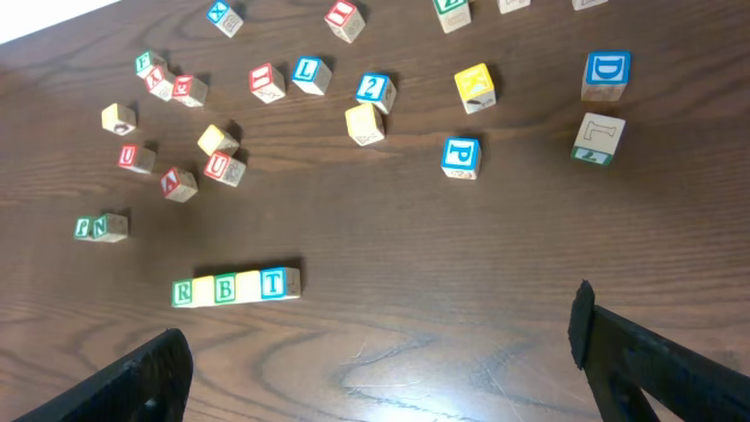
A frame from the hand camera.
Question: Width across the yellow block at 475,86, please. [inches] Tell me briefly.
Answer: The real width of the yellow block at 475,86 is roughly 1.1 inches.

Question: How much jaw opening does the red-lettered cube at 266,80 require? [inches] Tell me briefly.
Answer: The red-lettered cube at 266,80 measures 1.6 inches across.

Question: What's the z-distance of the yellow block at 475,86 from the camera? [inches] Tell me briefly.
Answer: The camera sees the yellow block at 475,86 at a depth of 13.8 inches.

